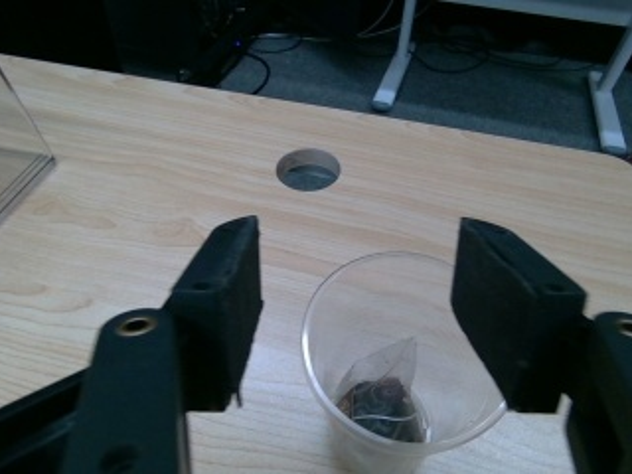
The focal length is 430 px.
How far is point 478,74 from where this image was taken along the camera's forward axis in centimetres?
166.3

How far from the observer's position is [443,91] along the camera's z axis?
5.192 ft

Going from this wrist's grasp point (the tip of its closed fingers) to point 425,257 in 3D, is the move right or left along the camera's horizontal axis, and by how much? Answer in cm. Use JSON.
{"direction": "right", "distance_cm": 3.2}

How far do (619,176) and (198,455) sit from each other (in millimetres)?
350

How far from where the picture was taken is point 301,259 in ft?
0.91

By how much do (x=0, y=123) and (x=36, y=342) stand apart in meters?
0.15

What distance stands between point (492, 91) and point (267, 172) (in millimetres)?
1512

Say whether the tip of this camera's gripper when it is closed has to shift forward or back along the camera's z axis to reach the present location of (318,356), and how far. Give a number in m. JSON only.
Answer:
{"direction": "forward", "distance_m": 0.043}

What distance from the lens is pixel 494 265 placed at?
8.4 cm

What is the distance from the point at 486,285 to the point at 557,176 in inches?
11.41

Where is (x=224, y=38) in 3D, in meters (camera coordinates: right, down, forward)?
(-0.342, -0.743, 1.607)

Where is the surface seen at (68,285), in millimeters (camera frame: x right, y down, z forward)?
(-153, 30, 267)

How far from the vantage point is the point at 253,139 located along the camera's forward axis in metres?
0.36

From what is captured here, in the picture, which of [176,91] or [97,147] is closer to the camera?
[97,147]

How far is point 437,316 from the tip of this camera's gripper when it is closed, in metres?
0.08

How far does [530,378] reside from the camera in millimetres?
75

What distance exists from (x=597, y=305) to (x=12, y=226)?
1.265 ft

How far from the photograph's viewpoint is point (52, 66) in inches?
17.36

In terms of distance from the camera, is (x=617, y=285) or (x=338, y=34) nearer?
(x=617, y=285)

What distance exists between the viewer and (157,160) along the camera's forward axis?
34.3 cm

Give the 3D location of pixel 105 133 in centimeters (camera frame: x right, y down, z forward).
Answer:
(-17.9, -8.8, 36.7)

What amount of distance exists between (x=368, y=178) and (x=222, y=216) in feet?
0.37

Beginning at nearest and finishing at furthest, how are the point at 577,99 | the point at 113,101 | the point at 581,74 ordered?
the point at 113,101 < the point at 577,99 < the point at 581,74

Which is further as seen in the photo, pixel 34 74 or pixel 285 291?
pixel 34 74

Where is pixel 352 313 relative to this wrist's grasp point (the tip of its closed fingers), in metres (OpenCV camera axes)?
(0.004, 0.024, 0.058)

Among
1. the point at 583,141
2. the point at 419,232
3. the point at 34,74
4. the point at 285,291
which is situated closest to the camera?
the point at 285,291

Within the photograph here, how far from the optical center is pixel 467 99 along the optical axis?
5.087ft
